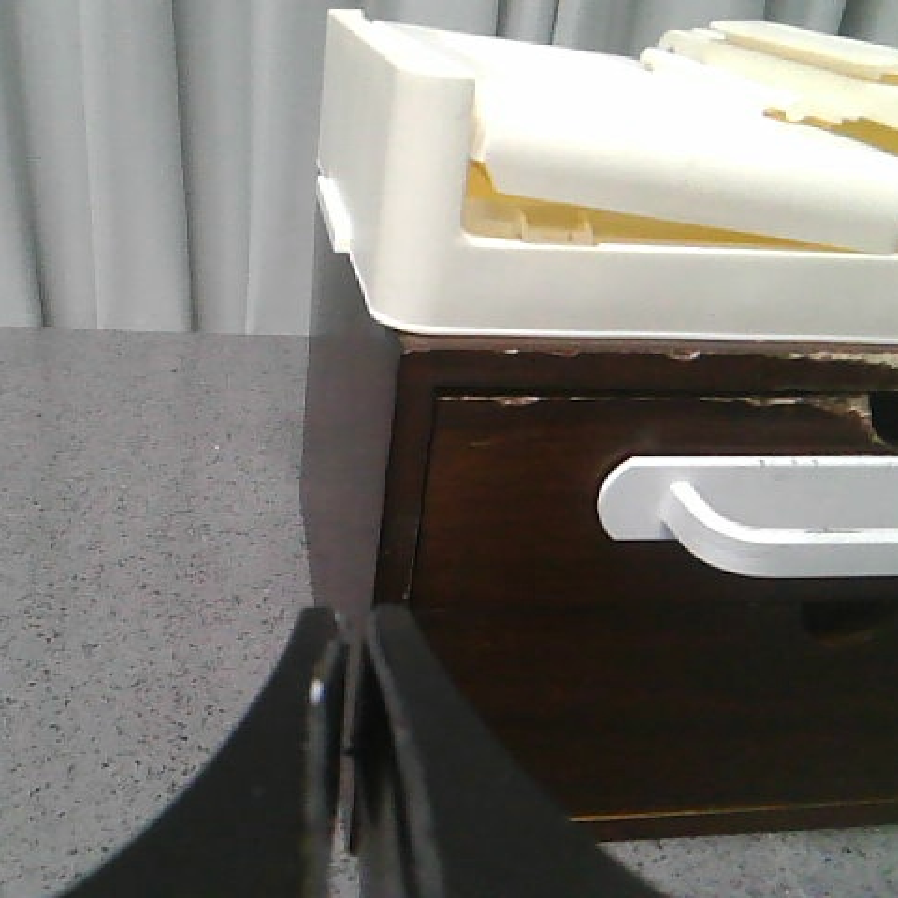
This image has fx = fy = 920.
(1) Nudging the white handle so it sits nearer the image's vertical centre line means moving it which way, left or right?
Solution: left
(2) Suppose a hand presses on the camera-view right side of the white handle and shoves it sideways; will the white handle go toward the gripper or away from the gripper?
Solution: toward the gripper
